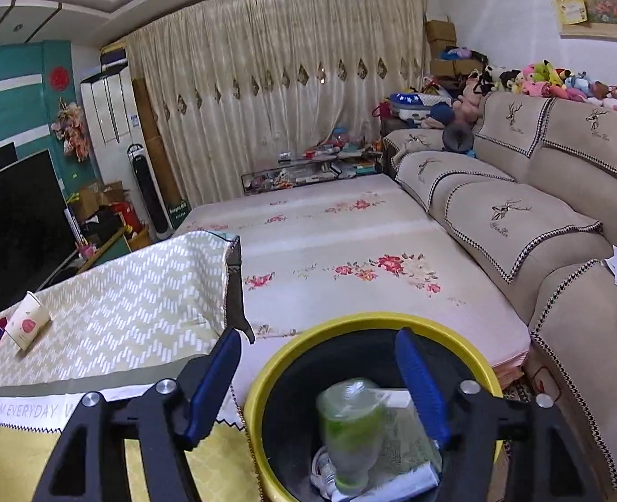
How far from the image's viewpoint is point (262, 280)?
1.223 metres

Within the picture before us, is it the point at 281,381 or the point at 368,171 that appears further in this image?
the point at 368,171

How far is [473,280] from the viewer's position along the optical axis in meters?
0.959

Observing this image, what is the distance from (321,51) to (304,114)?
681 millimetres

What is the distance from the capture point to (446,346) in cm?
24.8

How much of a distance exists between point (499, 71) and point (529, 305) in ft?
5.824

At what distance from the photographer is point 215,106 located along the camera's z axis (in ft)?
7.608

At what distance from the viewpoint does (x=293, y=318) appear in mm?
981

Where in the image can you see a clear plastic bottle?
(352, 436)

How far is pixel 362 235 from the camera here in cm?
142.4

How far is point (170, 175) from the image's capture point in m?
2.511

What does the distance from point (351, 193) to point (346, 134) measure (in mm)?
891

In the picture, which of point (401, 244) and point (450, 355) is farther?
point (401, 244)

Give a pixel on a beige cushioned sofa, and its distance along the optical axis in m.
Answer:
[545,220], 0.708 m

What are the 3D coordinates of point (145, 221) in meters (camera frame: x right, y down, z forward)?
(-1.491, -0.278, 2.209)

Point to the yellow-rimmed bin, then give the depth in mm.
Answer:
(276,373), 254 mm

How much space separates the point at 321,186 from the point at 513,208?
1620 millimetres

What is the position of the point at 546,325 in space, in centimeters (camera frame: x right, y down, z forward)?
(67.2, 20.2, 54.3)

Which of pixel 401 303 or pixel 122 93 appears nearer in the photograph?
pixel 401 303

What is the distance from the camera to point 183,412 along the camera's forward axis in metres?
0.062
